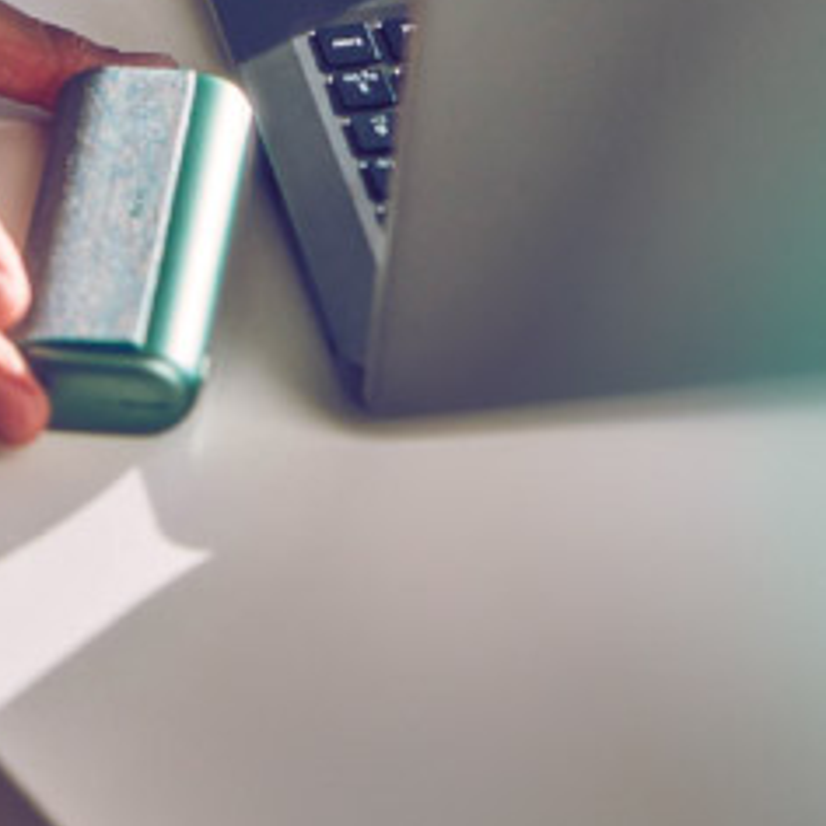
What's the grasp width for the small silver device near [131, 243]?
=> Best guess: 47 millimeters.
The small silver device near [131, 243] — how long is it?
=> Maybe 90 millimeters.
What depth does the camera see the small silver device near [131, 243] at?
=> That's 745 millimeters.
